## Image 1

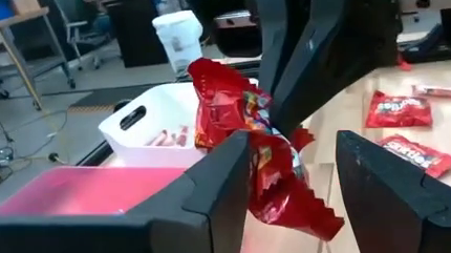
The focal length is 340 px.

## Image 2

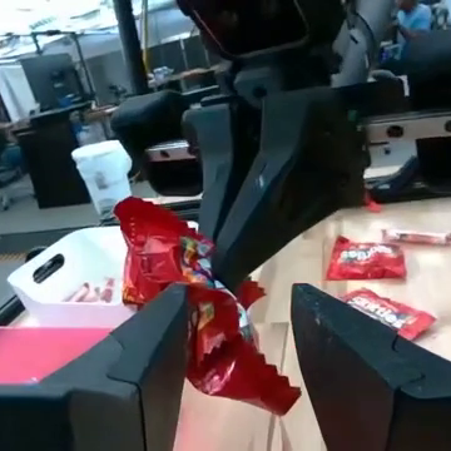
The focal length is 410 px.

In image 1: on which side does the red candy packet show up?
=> right
